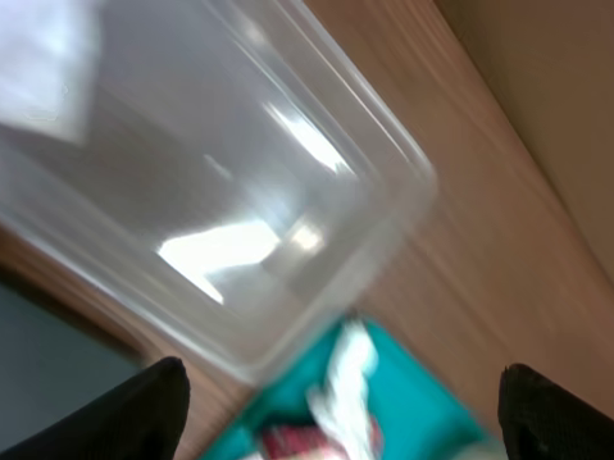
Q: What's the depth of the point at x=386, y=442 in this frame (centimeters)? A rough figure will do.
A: I'd say 41 centimeters.
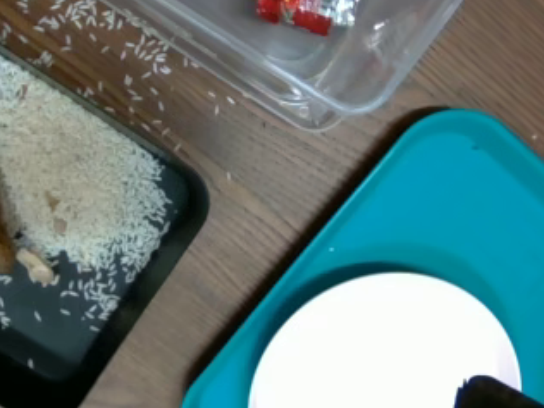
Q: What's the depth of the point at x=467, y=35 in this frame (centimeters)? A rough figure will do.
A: I'd say 38 centimeters.
